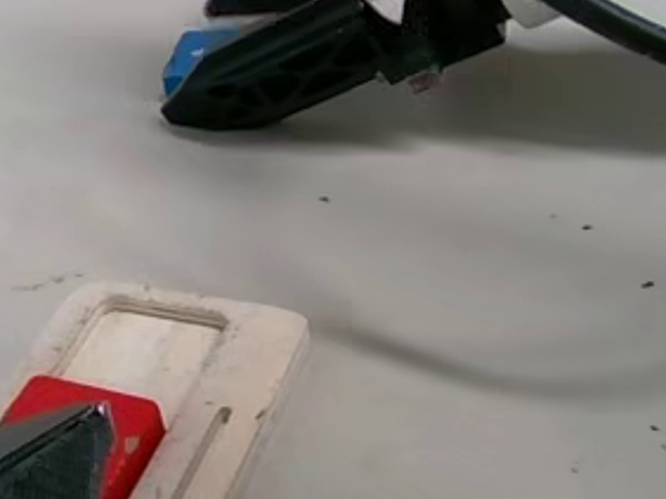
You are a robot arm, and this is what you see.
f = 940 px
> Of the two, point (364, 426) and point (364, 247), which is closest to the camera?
Point (364, 426)
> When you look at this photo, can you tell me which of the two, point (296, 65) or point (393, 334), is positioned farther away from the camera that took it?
Point (296, 65)
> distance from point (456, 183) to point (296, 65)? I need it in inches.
2.2 in
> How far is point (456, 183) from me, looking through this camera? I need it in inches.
10.1 in
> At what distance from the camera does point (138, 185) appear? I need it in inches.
10.6 in
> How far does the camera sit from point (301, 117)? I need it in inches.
11.4 in
